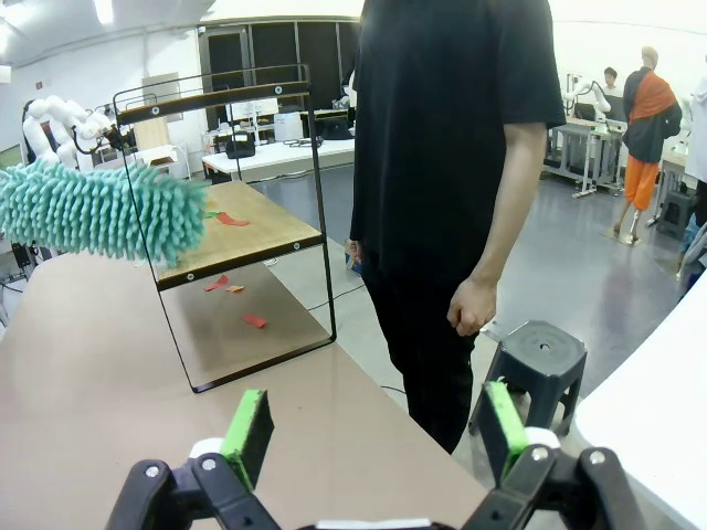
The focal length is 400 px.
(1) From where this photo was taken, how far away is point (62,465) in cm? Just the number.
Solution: 34.6
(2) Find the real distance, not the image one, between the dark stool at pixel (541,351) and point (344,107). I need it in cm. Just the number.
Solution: 670.6
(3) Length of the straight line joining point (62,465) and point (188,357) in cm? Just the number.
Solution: 24.8
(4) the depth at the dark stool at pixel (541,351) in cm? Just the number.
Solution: 113.0
